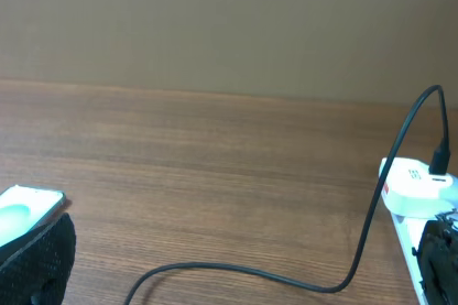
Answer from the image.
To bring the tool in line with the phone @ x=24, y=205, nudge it left.
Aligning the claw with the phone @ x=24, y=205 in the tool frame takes 0.23 metres left and 0.17 metres down.
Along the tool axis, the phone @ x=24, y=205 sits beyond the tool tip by 0.21 metres.
